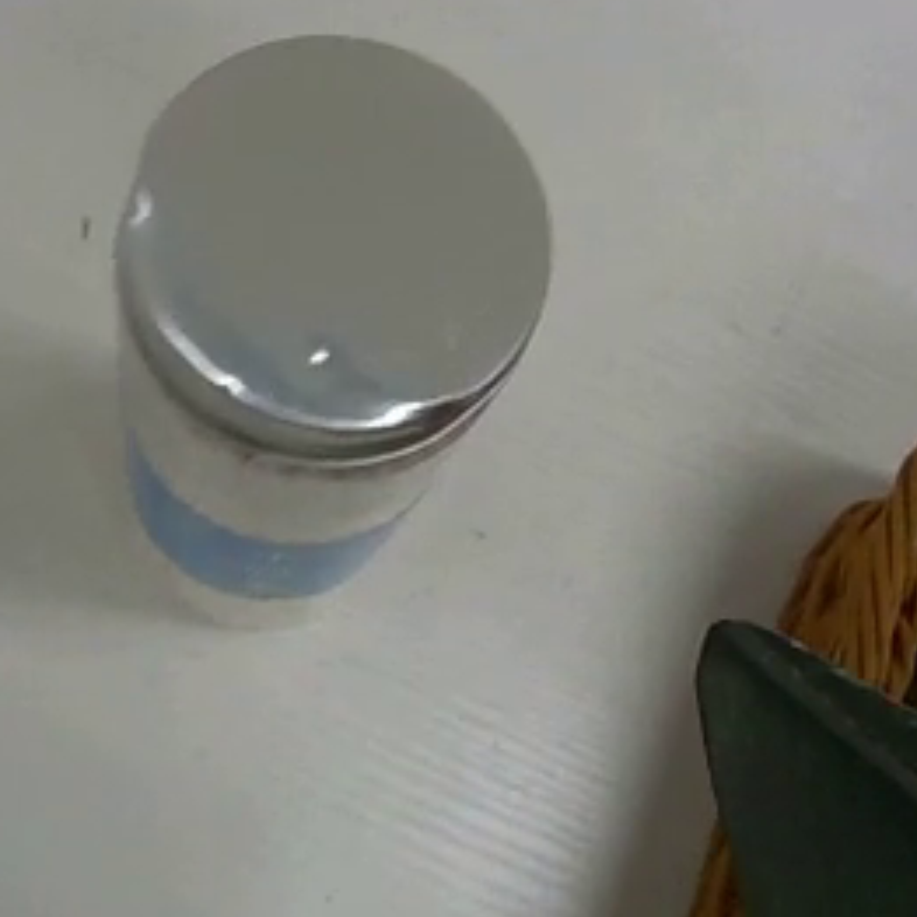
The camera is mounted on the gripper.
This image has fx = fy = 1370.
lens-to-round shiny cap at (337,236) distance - 17.8 cm
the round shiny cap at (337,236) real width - 5.5 cm
